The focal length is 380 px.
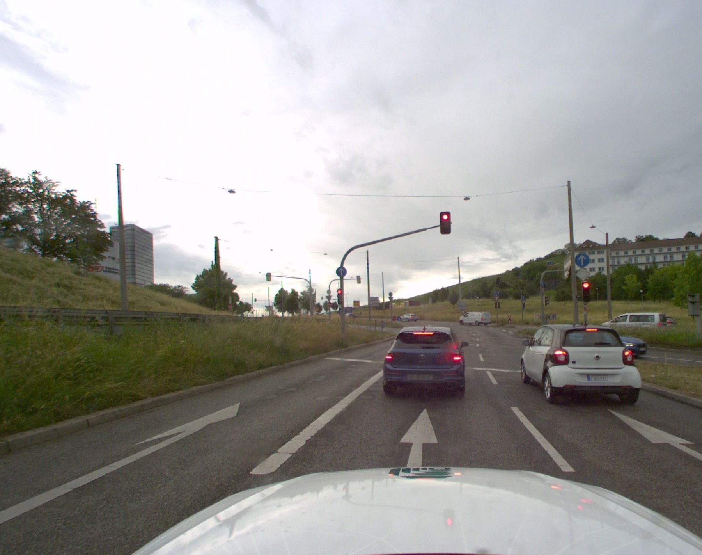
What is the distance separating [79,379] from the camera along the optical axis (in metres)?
7.33

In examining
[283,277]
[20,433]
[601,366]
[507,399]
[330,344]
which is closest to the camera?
[20,433]

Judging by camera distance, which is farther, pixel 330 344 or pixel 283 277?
pixel 283 277

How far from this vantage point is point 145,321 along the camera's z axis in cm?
1186

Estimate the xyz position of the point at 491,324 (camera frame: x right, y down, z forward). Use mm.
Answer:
(17993, 5859, 45682)

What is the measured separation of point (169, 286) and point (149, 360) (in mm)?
69590

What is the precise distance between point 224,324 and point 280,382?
4448 millimetres

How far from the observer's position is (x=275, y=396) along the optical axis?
8038 millimetres

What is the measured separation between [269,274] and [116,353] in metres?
39.1

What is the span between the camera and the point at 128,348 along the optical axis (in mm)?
8837

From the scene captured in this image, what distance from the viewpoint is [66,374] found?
695 cm

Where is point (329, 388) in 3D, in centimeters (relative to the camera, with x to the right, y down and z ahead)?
(-45, 255, 874)

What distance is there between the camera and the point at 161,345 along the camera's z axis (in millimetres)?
10347

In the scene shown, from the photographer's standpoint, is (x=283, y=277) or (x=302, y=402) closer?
(x=302, y=402)

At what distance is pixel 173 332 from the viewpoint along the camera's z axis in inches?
427

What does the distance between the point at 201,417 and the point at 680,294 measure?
46.3 m

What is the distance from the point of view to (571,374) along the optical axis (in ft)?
20.0

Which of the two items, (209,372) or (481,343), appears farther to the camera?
(481,343)

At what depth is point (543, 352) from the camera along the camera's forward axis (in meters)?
7.09

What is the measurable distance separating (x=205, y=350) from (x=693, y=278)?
45520 mm

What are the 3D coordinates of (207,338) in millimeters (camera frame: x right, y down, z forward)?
(-3921, 1739, 11381)

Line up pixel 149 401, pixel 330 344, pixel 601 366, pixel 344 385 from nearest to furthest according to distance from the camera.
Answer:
pixel 601 366 → pixel 149 401 → pixel 344 385 → pixel 330 344

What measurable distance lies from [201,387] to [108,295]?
29.9 meters
